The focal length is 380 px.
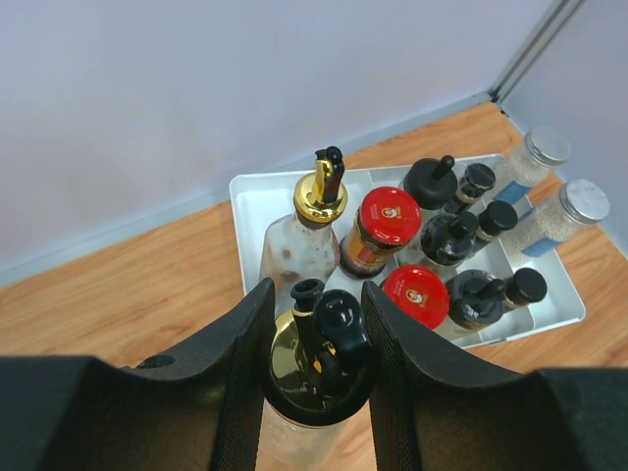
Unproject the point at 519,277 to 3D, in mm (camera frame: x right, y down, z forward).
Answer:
(226, 44, 432)

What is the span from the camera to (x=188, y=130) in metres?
0.417

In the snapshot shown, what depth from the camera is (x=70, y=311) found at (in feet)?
1.421

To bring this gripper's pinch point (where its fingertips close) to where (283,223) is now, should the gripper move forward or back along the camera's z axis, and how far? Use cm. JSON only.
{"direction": "forward", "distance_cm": 15.3}

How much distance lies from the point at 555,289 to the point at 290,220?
448 millimetres

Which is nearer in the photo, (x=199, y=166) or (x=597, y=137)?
(x=199, y=166)

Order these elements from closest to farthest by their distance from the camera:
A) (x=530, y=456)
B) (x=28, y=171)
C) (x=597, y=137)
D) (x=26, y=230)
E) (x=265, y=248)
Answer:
(x=530, y=456) → (x=265, y=248) → (x=28, y=171) → (x=26, y=230) → (x=597, y=137)

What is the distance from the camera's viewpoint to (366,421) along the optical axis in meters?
0.441

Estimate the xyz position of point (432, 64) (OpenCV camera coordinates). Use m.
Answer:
(0.165, -0.257, 0.562)

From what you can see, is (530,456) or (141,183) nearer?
(530,456)

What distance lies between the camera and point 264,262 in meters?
0.343

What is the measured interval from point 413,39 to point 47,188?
456 mm

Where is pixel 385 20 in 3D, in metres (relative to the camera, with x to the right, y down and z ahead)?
(0.073, -0.247, 0.429)

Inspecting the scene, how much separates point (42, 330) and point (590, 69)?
852 mm

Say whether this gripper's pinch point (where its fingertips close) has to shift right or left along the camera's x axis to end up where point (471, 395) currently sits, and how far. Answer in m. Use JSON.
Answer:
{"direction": "right", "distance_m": 0.020}

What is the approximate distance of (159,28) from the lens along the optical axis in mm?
303

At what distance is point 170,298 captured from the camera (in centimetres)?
45.9

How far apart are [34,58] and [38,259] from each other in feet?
0.928

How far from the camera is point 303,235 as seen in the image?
0.922 feet

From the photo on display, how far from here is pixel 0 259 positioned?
0.433 metres

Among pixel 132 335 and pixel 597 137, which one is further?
pixel 597 137

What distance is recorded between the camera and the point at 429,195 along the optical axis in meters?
0.453

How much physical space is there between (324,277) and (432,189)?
0.686 ft

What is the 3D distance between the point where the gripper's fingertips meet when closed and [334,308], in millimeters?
42

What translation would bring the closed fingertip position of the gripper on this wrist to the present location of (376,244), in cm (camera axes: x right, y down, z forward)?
(6.0, -1.4, 25.6)

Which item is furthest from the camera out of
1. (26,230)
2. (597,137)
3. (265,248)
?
(597,137)

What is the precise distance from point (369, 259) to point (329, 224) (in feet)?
0.638
